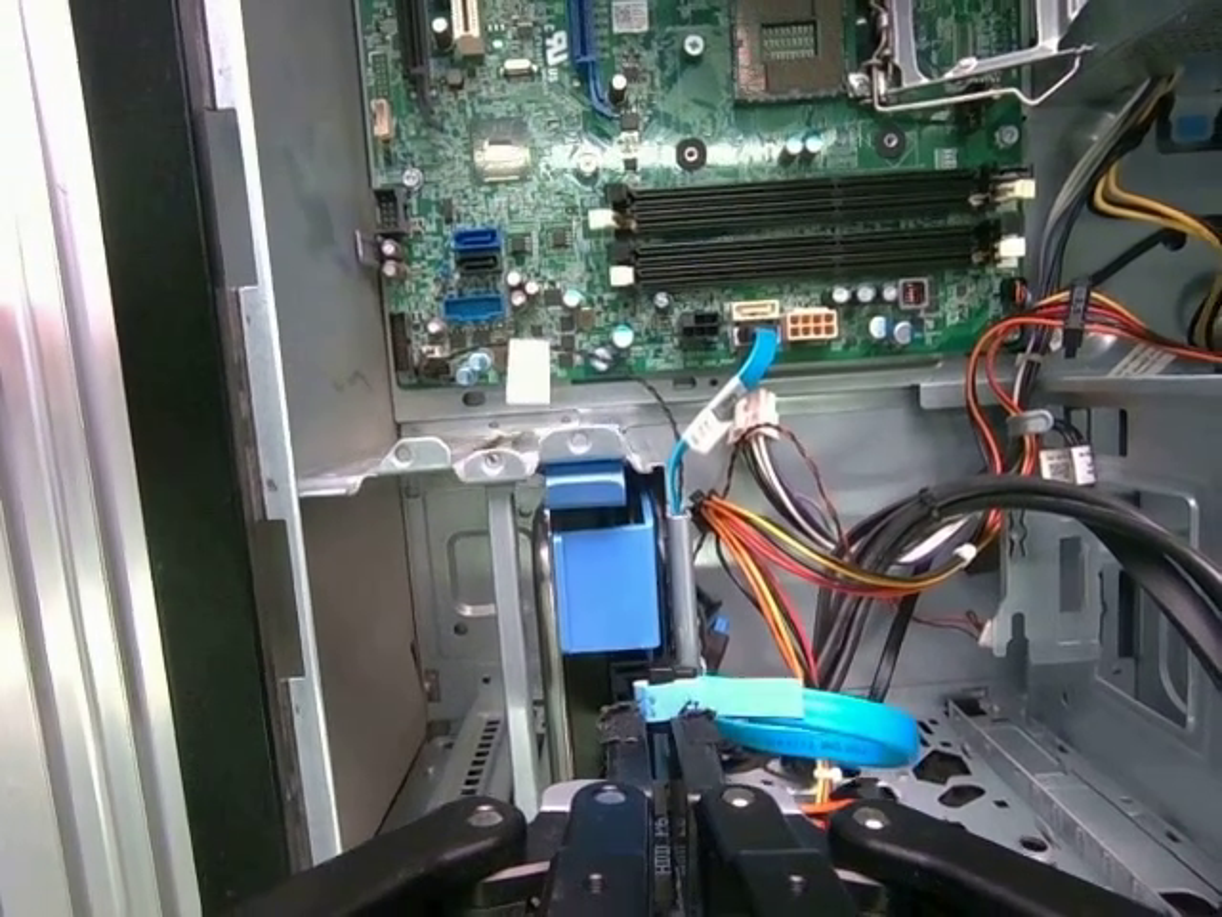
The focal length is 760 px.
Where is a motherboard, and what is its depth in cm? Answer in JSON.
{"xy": [634, 186], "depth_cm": 28.8}
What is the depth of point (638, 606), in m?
0.160
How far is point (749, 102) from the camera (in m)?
0.285
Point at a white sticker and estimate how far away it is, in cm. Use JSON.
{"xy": [527, 371], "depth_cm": 24.3}
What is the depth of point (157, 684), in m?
0.328
